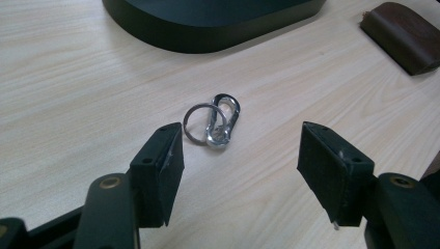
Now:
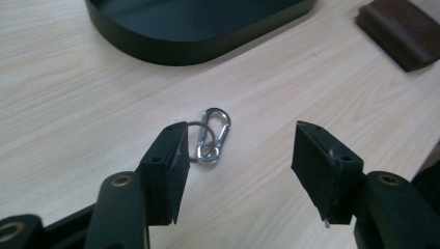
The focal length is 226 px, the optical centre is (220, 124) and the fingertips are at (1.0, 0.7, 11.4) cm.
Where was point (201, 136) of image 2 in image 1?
[211, 119]
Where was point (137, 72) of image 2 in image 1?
[147, 56]
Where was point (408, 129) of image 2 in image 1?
[415, 128]
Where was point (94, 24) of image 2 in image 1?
[107, 8]
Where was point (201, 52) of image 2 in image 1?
[211, 40]
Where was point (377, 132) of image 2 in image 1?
[384, 129]
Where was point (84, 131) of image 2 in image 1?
[91, 107]
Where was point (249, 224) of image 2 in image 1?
[258, 210]
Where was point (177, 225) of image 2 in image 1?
[183, 209]
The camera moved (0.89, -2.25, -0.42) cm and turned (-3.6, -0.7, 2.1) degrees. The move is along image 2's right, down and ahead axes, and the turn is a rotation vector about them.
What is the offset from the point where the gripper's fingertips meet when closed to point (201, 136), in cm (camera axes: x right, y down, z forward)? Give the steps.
Match in image 1: (211, 119)
Lens distortion: small
Corrected for the turn = (211, 119) rotated by (3.6, 0.7, -2.1) degrees = (213, 105)
Shift in y = 105 - 136 = -31 px
Pixels from centre = 105 - 124 = -19 px
Depth = (focal length · move down - pixels from centre · move ahead) / shift = (226 · (-2.25) - (-19) · (-0.42)) / (-31) = (-508.5 - 7.98) / (-31) = -516.48 / (-31) = 16.7 cm
Right of the camera = (x - centre x) · depth / focal length = (201 - 220) · 16.7 / 226 = -1.4 cm
Down from the camera = (y - centre y) · depth / focal length = (136 - 124) · 16.7 / 226 = 0.9 cm
Offset = (right, down, depth) - fingertips = (-1.4, 0.9, 16.7) - (1.0, 0.7, 11.4) = (-2.4, 0.2, 5.3) cm
Between the fingers? no
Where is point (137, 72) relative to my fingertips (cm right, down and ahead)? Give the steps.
Match in image 1: (147, 56)
Lens distortion: small
Corrected for the turn = (147, 56) rotated by (3.6, 0.7, -2.1) degrees = (146, 43)
Shift in y = 43 - 72 = -29 px
Pixels from centre = 43 - 124 = -81 px
Depth = (focal length · move down - pixels from centre · move ahead) / shift = (226 · (-2.25) - (-81) · (-0.42)) / (-29) = (-508.5 - 34.02) / (-29) = -542.52 / (-29) = 18.7 cm
Right of the camera = (x - centre x) · depth / focal length = (137 - 220) · 18.7 / 226 = -6.9 cm
Down from the camera = (y - centre y) · depth / focal length = (72 - 124) · 18.7 / 226 = -4.3 cm
Offset = (right, down, depth) - fingertips = (-6.9, -4.3, 18.7) - (1.0, 0.7, 11.4) = (-7.9, -5.0, 7.3) cm
Between the fingers? no
